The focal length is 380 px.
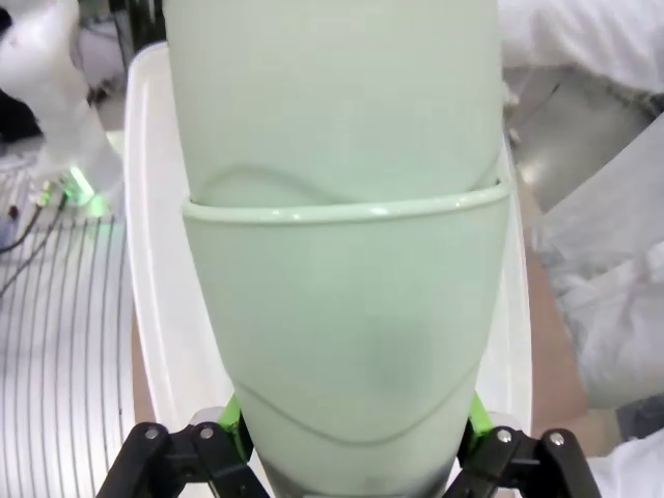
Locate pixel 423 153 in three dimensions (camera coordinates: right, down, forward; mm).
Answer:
(14, -16, 55)

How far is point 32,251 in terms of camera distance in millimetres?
567

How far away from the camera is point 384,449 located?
77 mm

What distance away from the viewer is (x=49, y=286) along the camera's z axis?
0.543 m

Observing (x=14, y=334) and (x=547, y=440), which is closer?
(x=547, y=440)

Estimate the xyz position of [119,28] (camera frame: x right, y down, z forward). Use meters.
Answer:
(-1.206, -1.300, 1.604)

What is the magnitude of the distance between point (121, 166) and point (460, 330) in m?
0.782

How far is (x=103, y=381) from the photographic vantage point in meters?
0.487

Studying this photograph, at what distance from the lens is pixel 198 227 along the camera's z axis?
65mm

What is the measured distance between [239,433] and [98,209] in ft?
2.275

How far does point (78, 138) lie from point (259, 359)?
679mm

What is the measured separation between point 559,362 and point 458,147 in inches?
21.15

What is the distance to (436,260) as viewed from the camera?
6.0 cm

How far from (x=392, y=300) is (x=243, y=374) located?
38mm

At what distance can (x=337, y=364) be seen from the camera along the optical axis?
6.6 cm

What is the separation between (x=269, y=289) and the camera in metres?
0.062

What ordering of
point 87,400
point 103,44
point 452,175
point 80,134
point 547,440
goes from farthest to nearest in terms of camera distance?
point 103,44 → point 80,134 → point 87,400 → point 547,440 → point 452,175

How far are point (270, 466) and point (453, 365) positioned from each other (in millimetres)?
59

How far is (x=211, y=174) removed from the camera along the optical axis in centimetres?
6.1

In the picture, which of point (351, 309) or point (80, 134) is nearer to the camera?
point (351, 309)

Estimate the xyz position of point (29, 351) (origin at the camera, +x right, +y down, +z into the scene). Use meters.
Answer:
(-0.519, 0.160, 0.480)

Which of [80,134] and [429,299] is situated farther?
[80,134]

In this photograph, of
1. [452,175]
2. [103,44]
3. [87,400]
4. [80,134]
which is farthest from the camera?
[103,44]
